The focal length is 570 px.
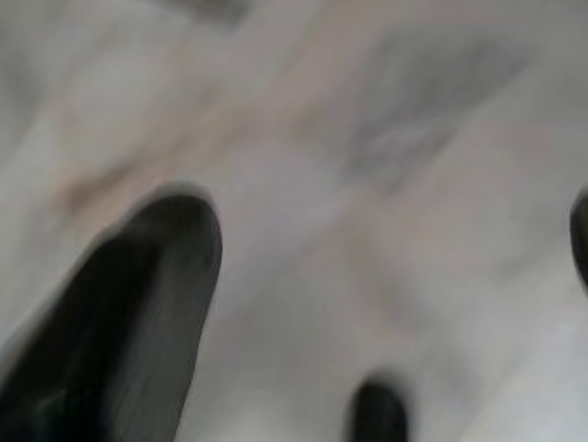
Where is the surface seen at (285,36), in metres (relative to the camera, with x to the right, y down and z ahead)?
(-0.012, -0.257, 0.777)

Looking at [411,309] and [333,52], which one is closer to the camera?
[411,309]

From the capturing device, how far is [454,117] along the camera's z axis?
2.263ft

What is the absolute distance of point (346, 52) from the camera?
75.7cm

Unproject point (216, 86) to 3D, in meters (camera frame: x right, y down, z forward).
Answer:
(-0.108, -0.186, 0.782)

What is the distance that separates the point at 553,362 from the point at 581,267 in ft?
1.858

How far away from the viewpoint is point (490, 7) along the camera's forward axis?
742 millimetres

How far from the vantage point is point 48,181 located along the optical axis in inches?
32.18

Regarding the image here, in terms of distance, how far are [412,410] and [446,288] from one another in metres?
0.137

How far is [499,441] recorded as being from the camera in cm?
60.5

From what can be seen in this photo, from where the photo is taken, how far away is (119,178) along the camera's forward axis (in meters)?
0.794

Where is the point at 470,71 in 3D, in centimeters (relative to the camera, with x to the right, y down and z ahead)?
(22.8, -19.3, 71.2)

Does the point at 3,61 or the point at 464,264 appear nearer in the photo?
the point at 464,264

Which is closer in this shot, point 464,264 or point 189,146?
point 464,264

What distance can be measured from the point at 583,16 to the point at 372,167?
0.366 meters

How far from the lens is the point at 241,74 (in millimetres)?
778

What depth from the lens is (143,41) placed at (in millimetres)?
810

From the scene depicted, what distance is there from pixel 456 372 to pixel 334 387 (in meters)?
0.137

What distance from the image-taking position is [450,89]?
27.81 inches

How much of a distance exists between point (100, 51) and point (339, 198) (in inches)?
16.53

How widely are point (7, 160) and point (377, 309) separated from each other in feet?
1.877
